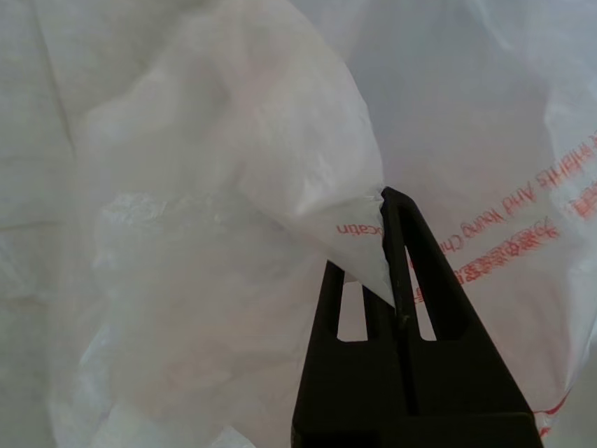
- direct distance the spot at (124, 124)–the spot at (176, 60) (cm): 7.1
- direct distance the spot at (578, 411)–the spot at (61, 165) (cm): 88.3
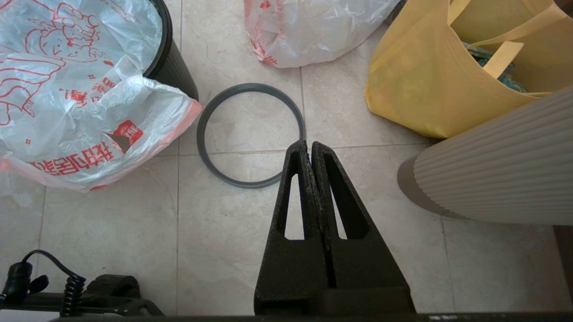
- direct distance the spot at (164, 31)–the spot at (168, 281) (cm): 49.7
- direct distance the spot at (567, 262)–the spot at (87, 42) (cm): 107.8
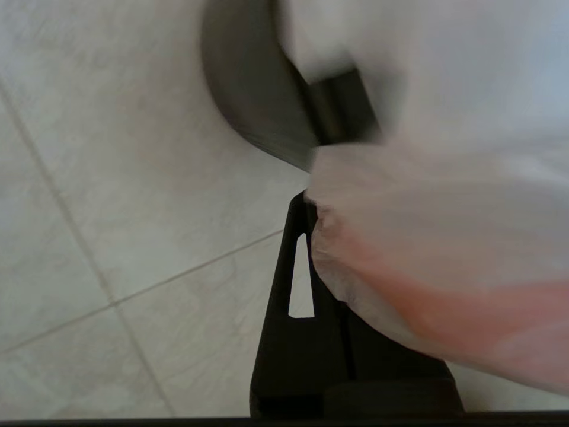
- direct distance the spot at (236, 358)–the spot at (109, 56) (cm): 31.1
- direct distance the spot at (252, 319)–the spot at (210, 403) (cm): 10.3
